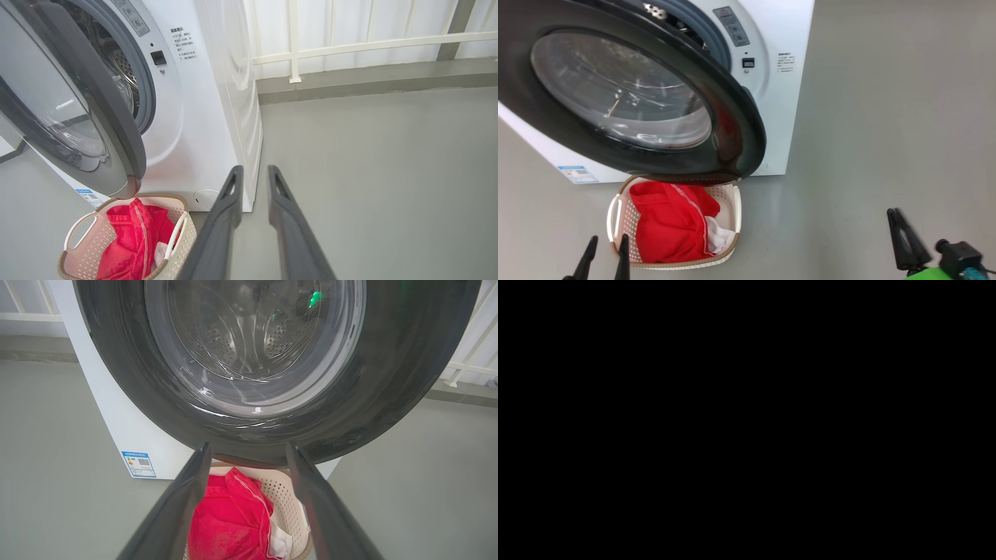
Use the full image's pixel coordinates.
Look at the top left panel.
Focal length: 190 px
In terms of distance from the camera, does the white railing located at column 350, row 46 exceed the spot at pixel column 222, row 48? (Y/N)
Y
Estimate the distance from the camera to the spot at pixel column 124, row 255. Answer in cm.
43.9 cm
which is nearer, the spot at pixel column 305, row 131 or the spot at pixel column 176, row 207
the spot at pixel column 176, row 207
I want to know how far the spot at pixel column 104, row 203 is from the camera. Answer in cm.
53.7 cm
The spot at pixel column 336, row 97 is less than 40 cm from camera, true? (Y/N)
N
